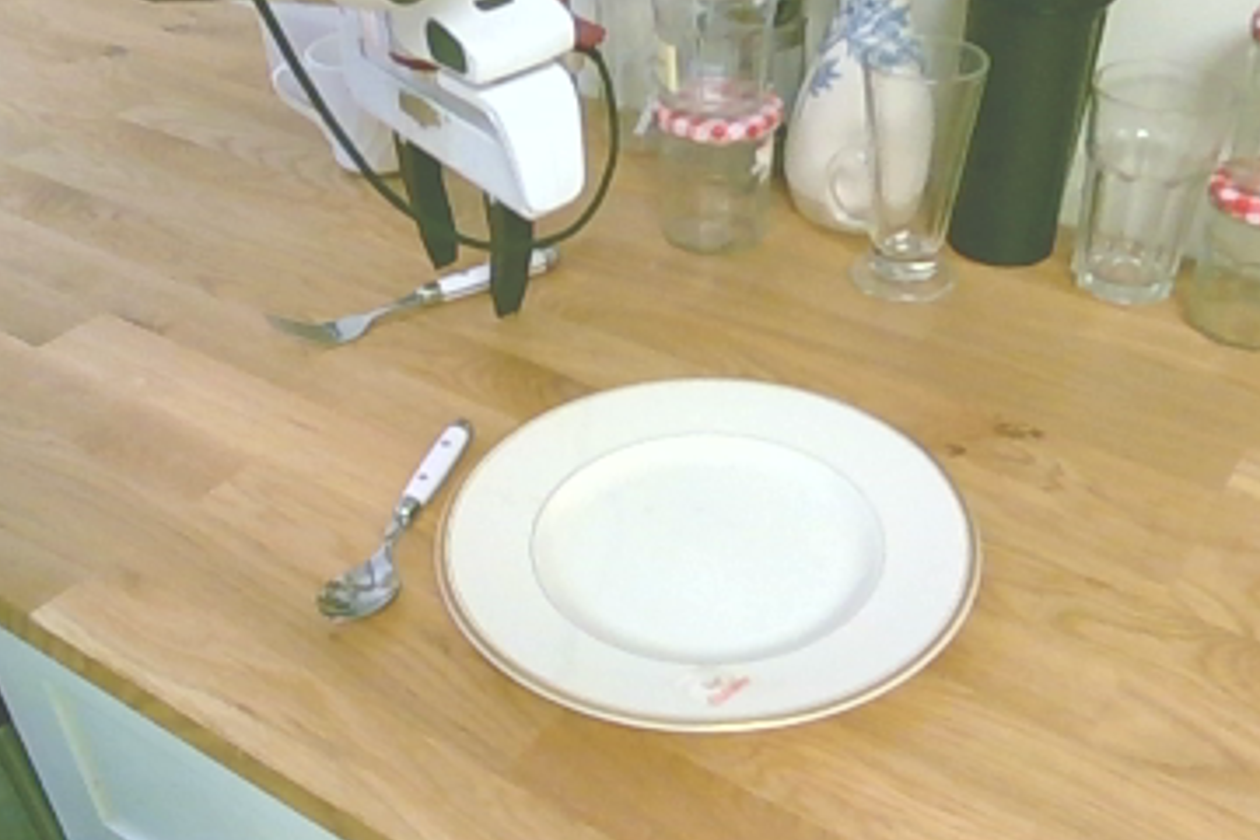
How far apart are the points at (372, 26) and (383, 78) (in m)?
0.079
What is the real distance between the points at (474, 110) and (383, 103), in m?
0.105
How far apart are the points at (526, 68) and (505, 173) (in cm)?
6.1
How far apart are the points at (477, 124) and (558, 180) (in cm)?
5.5
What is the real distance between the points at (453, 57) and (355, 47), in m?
0.148
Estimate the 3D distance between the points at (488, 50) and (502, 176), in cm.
7.7
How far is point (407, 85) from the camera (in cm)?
78.8
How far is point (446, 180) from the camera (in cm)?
86.4
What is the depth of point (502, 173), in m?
0.746
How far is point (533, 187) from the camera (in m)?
0.730
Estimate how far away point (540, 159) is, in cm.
72.5
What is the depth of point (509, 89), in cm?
70.6
